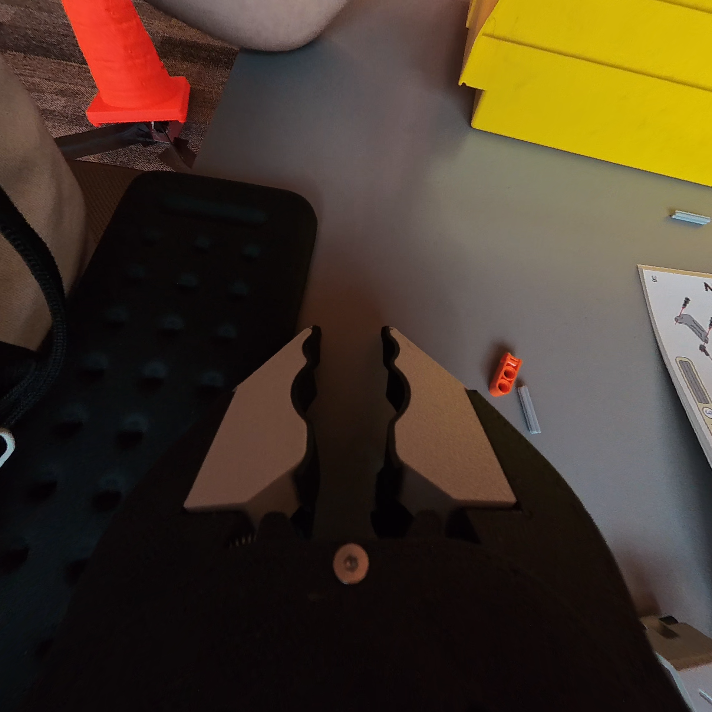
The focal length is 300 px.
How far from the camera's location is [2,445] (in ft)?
0.35

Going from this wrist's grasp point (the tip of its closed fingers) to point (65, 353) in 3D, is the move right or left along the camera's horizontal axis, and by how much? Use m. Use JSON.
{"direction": "left", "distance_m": 0.117}

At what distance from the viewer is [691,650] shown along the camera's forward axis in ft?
0.36

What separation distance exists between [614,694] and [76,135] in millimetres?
1511

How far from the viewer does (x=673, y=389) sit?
6.39 inches

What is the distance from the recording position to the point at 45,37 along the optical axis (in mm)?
1154

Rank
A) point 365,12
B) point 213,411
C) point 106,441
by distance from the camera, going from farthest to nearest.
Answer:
point 365,12, point 106,441, point 213,411

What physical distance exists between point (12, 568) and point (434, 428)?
0.15m

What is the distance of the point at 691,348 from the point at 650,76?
14.9 centimetres

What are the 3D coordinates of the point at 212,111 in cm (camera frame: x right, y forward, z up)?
(-53.4, 111.1, 91.1)

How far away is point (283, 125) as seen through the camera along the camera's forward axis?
0.647 ft

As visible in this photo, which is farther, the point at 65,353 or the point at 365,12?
the point at 365,12

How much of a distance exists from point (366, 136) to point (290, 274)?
12.6cm

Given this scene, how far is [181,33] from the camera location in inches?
48.18

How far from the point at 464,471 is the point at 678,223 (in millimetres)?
257

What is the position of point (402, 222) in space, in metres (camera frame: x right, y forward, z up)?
(0.028, 0.182, 0.081)

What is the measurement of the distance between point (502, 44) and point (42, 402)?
0.910 ft

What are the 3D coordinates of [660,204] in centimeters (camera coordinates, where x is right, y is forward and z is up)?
(20.7, 20.3, 10.3)

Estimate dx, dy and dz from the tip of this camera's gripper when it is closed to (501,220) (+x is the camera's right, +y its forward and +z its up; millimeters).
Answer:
(93, 35, 73)

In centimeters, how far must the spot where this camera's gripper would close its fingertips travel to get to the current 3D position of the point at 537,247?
12.9

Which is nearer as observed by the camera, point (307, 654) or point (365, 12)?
point (307, 654)

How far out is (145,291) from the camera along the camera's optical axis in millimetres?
133

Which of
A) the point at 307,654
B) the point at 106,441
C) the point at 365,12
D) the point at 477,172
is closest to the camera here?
the point at 307,654

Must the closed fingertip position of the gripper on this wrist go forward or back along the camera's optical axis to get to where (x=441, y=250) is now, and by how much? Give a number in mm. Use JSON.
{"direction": "forward", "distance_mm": 25}

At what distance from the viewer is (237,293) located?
0.14 metres

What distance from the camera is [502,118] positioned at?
7.79 inches
